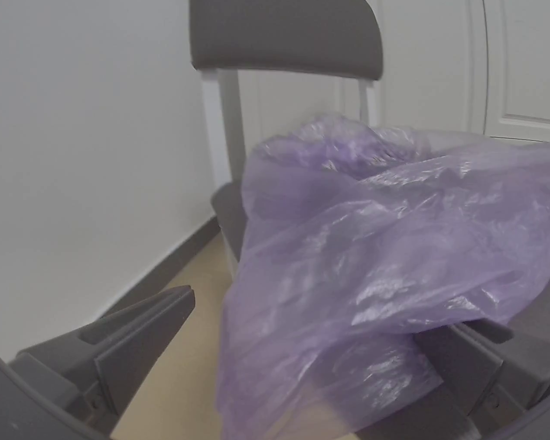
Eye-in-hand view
<question>What distance is the spot at (111, 223) from the camera at? No need to be exact. Spell it out.</question>
<answer>five hundred forty millimetres</answer>
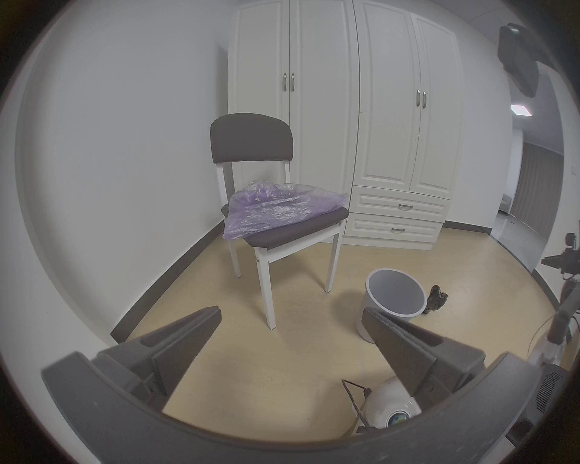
<question>What distance is the spot at (350, 212) from the camera at? No need to be exact. Spell it out.</question>
<answer>one thousand eight millimetres</answer>
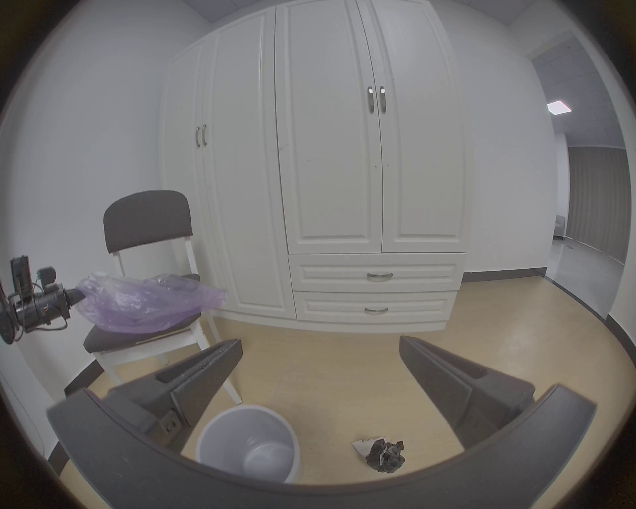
<question>What distance is the spot at (438, 155) from the camera at? No need to be exact. Spell it out.</question>
<answer>five hundred sixteen millimetres</answer>
